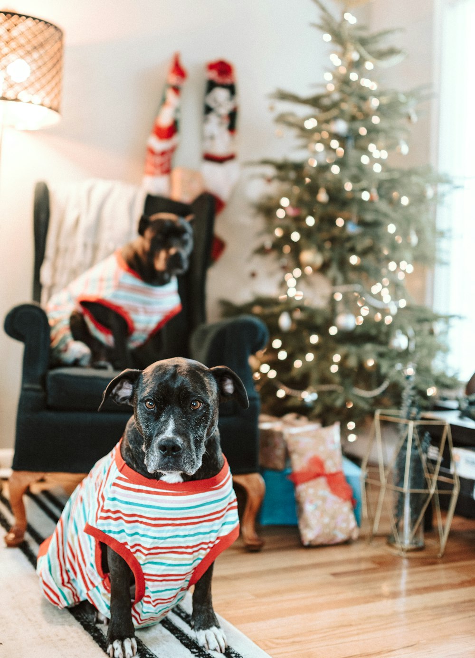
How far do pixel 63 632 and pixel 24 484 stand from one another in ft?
2.39

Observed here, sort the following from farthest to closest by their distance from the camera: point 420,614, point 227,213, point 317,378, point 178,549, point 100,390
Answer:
point 227,213 > point 317,378 > point 100,390 > point 420,614 > point 178,549

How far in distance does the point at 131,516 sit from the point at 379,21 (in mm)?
3766

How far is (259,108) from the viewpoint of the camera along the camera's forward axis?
3.86 meters

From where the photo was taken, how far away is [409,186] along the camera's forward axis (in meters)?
3.27

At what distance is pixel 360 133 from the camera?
3260 mm

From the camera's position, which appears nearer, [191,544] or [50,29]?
[191,544]

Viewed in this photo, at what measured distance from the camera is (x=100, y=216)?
3146mm

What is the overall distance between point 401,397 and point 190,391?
2.06m

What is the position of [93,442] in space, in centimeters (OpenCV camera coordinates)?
(-50, 39, 222)

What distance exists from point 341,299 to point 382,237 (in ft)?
1.23

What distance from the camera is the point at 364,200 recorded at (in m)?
3.22

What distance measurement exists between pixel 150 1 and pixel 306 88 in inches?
42.2

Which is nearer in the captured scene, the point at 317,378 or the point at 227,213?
the point at 317,378

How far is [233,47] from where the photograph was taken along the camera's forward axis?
12.3 ft

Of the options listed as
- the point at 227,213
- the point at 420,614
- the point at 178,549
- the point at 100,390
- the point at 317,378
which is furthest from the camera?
the point at 227,213

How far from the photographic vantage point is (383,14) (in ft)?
13.3

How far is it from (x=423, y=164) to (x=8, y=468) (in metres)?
2.77

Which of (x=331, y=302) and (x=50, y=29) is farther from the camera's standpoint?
(x=331, y=302)

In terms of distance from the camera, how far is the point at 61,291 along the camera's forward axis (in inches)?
114

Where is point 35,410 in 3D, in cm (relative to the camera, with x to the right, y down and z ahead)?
(-70, 28, 221)

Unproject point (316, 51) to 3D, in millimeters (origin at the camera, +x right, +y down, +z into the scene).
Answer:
(493, -1739, 4016)

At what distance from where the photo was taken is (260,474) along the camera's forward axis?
2580 mm
